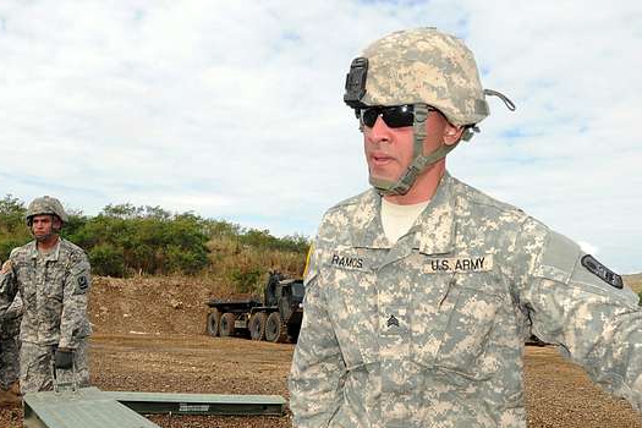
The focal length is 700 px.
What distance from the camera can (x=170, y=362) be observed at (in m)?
12.9

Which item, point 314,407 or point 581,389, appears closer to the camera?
point 314,407

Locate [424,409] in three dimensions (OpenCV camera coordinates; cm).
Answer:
(24, 45, 162)

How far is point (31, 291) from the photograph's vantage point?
20.0 ft

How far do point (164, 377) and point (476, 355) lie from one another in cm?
961

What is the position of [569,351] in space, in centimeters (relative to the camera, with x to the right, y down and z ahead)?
(51, 28, 141)

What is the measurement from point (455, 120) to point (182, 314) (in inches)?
1083

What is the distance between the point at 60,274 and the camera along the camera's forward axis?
6.07 m

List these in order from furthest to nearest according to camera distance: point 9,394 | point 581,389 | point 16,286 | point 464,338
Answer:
point 581,389 → point 9,394 → point 16,286 → point 464,338

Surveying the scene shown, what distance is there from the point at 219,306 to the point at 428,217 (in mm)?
22813

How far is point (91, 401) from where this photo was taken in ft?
15.7

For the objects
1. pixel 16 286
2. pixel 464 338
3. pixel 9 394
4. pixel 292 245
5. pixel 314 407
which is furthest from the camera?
pixel 292 245

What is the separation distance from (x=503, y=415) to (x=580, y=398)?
892 centimetres

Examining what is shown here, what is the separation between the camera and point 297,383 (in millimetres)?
1918

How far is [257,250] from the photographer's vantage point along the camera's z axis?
39396mm

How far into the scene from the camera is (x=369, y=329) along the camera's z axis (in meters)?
1.71

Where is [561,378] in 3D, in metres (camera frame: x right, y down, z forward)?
(4.23, 2.89, 12.15)

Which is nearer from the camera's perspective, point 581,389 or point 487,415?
point 487,415

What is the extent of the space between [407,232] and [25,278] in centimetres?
525

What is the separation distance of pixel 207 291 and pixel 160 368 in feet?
61.5

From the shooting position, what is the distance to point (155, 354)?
1472cm

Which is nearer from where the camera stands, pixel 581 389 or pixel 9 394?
pixel 9 394

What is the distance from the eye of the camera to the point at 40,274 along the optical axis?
6.08 meters
